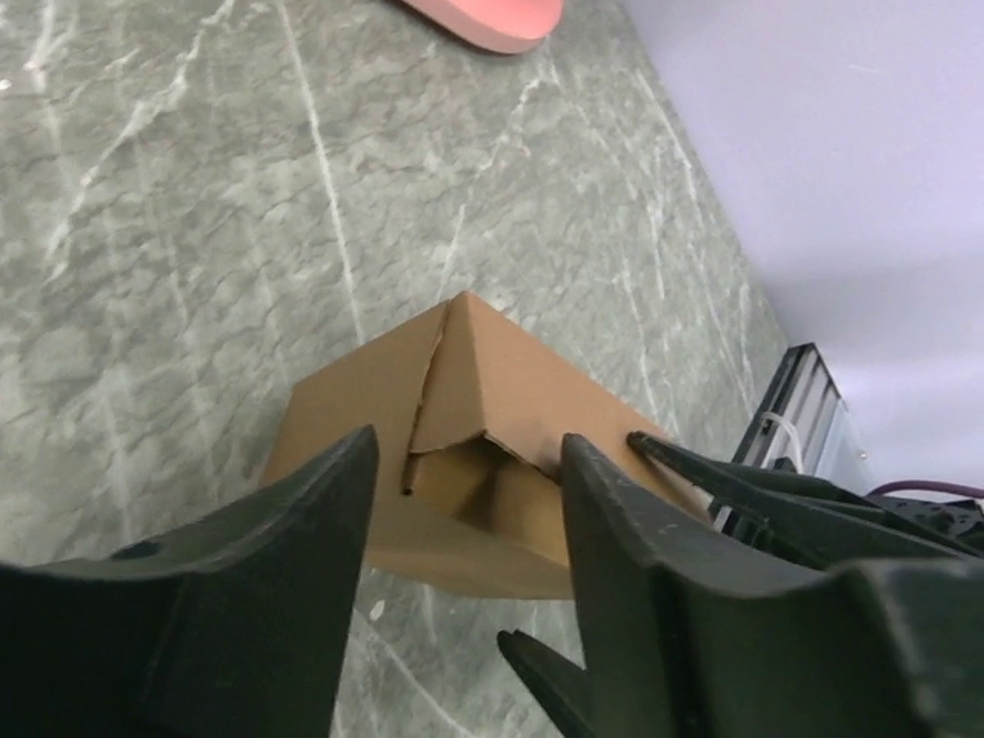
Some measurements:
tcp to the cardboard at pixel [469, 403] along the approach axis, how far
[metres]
0.008 meters.

